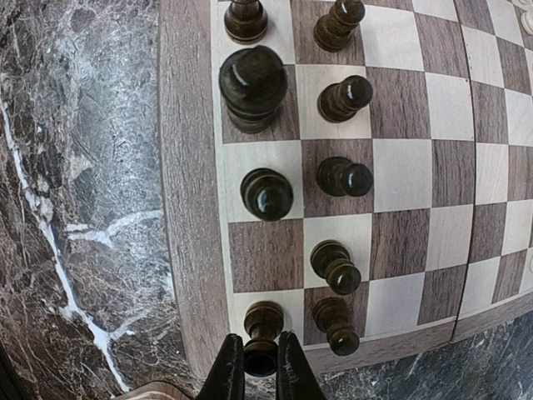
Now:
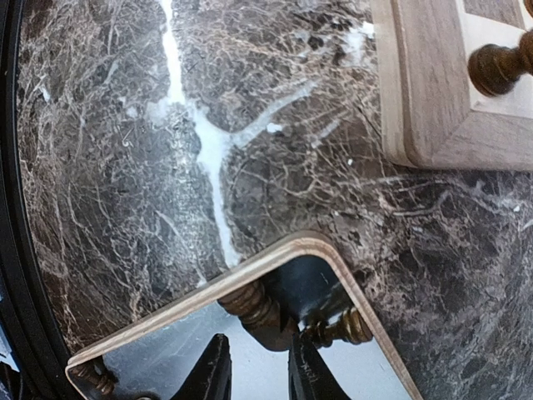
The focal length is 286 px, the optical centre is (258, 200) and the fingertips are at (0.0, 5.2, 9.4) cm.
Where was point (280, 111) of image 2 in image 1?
[131, 324]
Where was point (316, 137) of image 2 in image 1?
[154, 339]
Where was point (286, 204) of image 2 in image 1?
[146, 368]
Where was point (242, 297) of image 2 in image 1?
out of view
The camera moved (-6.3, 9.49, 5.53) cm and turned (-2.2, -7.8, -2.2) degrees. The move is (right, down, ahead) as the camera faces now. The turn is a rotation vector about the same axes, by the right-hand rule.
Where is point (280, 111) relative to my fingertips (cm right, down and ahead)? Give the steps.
Match in image 1: (131, 324)
Lens distortion: too large to triangulate
Depth by eye ≈ 9.9 cm
Right of the camera = (x - centre x) · depth / focal length = (280 - 258) · 9.9 / 286 = 0.8 cm
Down from the camera = (y - centre y) · depth / focal length = (111 - 200) · 9.9 / 286 = -3.1 cm
From the fingertips = (right, down, depth) - fingertips = (0.8, -3.1, 9.9) - (0.0, 5.2, 9.4) = (0.8, -8.3, 0.5) cm
Between the fingers? no
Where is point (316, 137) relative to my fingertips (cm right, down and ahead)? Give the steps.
Match in image 1: (154, 339)
Lens distortion: too large to triangulate
Depth by eye ≈ 9.9 cm
Right of the camera = (x - centre x) · depth / focal length = (316 - 258) · 9.9 / 286 = 2.0 cm
Down from the camera = (y - centre y) · depth / focal length = (137 - 200) · 9.9 / 286 = -2.2 cm
From the fingertips = (right, down, depth) - fingertips = (2.0, -2.2, 9.9) - (0.0, 5.2, 9.4) = (2.0, -7.4, 0.5) cm
Between the fingers? no
